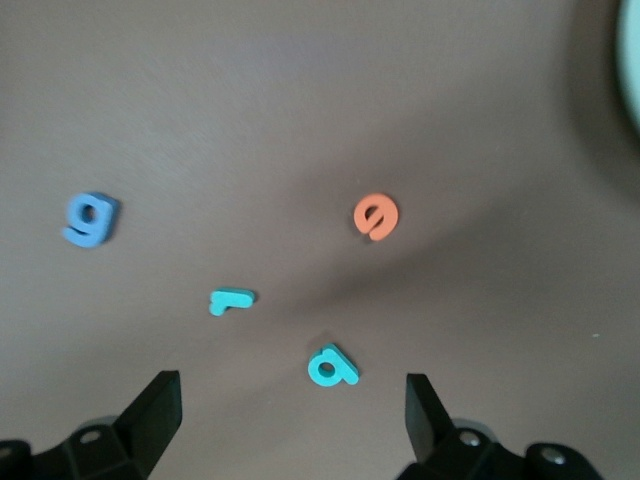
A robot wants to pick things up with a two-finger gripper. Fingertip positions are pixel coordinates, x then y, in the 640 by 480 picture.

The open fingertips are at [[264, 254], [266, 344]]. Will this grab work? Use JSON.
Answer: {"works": false, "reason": "slips"}

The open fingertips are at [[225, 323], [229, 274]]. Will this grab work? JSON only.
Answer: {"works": true}

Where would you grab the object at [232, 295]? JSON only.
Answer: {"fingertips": [[233, 270], [234, 326]]}

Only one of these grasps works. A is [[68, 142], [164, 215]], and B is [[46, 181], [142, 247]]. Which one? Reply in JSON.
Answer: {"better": "B", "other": "misses"}

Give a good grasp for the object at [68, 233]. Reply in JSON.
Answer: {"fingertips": [[56, 204], [129, 233]]}

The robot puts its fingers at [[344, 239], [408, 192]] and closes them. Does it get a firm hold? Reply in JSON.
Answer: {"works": true}

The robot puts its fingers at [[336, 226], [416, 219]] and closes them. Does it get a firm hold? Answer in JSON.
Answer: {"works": true}

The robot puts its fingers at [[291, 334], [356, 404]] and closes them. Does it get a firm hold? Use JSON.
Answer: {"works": true}

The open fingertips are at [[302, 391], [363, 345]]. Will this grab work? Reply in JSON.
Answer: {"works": true}

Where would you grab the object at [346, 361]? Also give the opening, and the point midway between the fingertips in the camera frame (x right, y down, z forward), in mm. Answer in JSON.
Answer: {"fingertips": [[292, 368], [374, 366]], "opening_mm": 55, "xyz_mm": [7, 84, 258]}

